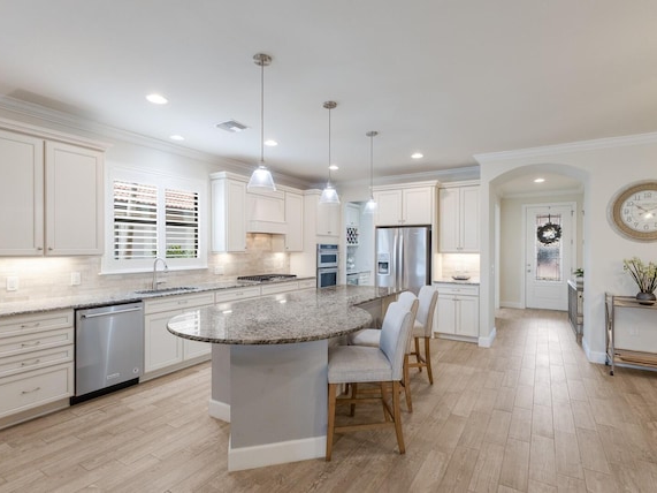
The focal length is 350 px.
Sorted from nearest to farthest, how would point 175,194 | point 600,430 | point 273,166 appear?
point 600,430 → point 175,194 → point 273,166

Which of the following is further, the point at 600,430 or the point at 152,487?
the point at 600,430

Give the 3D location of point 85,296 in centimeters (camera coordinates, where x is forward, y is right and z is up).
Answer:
(361, -245, -50)

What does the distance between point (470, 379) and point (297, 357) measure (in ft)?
7.59

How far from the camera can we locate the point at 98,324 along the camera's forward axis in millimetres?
3219

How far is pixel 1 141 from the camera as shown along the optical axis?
9.57 feet

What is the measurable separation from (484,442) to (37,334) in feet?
11.6

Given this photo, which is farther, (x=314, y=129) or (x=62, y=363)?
(x=314, y=129)

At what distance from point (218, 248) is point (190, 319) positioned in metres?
2.70

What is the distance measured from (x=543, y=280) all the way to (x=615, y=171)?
411cm

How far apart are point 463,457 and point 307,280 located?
381 cm

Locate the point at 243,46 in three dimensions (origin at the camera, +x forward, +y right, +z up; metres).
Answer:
(2.32, -0.56, 1.31)

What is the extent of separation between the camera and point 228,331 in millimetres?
1996

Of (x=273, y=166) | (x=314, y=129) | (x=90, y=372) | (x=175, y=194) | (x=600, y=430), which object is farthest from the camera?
(x=273, y=166)

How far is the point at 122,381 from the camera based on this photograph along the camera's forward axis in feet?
11.2

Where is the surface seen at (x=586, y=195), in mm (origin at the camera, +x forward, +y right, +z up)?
(4483, 3352, 666)

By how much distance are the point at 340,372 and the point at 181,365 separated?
101 inches

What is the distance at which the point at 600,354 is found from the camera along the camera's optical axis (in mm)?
4157

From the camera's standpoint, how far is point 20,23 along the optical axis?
6.92 ft

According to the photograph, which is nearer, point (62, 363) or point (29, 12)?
point (29, 12)

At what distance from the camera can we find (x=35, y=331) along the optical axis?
2861 mm

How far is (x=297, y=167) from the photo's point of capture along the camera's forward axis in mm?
5666

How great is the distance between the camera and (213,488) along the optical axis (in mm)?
2031
